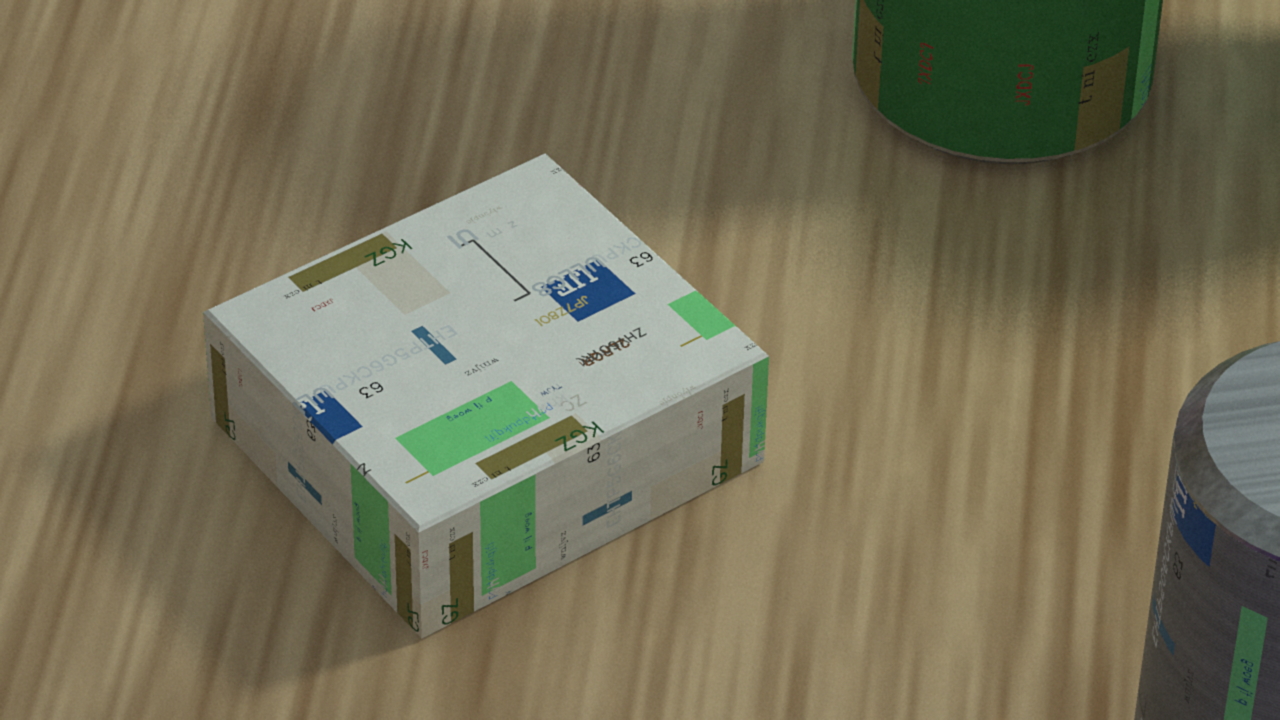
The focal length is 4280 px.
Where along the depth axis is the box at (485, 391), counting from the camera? 32.5 inches
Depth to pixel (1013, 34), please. 35.2 inches
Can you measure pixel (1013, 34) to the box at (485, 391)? 5.8 inches
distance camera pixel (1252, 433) 26.4 inches
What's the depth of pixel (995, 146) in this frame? 36.0 inches
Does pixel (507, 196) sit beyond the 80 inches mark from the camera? No
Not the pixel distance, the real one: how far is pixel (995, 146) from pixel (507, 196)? 4.5 inches
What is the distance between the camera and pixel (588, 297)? 33.3 inches
